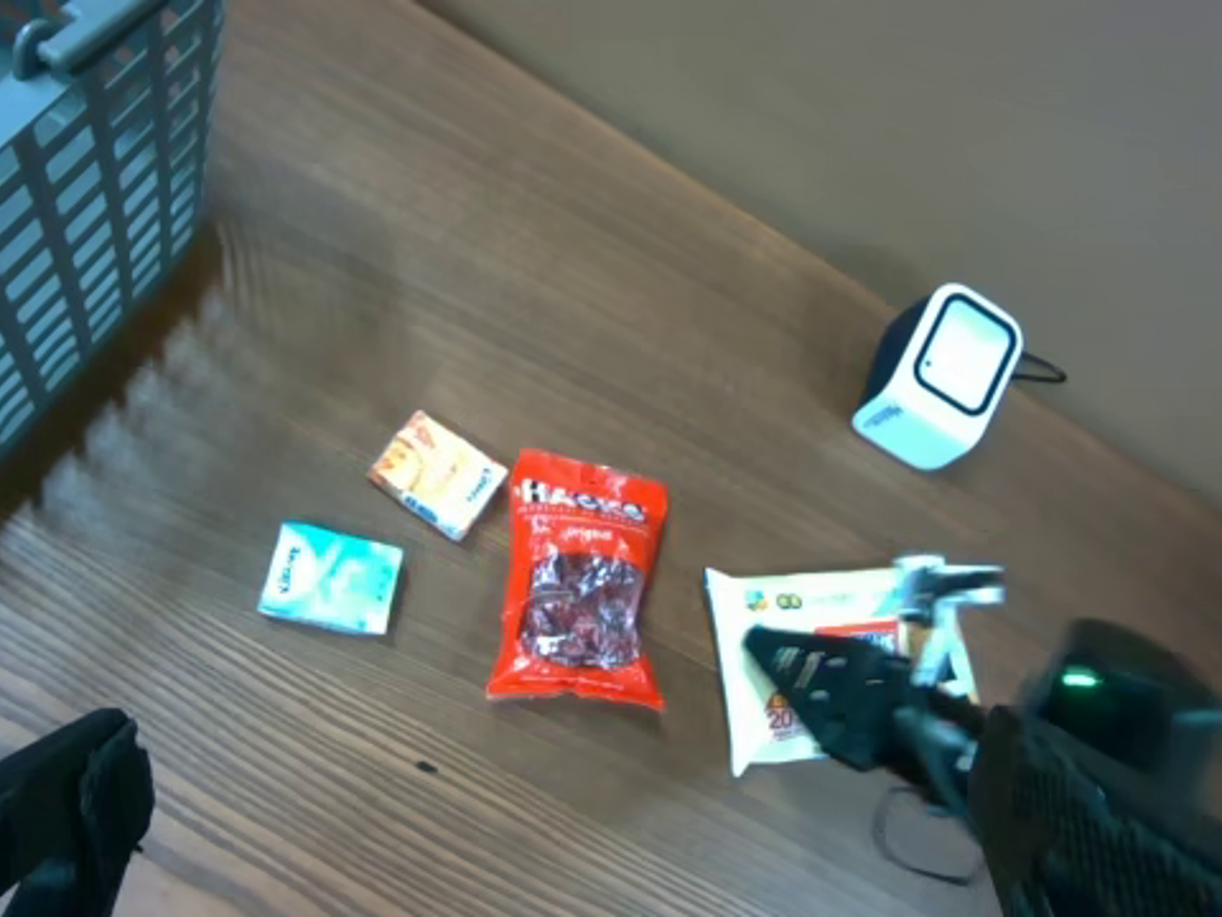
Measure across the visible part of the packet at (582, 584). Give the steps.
Real span: about 15.4 cm
Opposite edges: (575, 694), (590, 465)
Span in pixels = sqrt((590 - 575)^2 + (694 - 465)^2) = 229 px
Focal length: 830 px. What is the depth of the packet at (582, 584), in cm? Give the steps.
Depth = focal length * real span / span in pixels = 830 * 15.4 / 229 = 55.8 cm
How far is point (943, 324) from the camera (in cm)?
63.6
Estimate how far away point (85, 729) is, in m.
0.086
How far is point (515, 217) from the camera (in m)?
0.643
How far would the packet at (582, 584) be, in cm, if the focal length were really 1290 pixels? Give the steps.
Depth = focal length * real span / span in pixels = 1290 * 15.4 / 229 = 86.8 cm
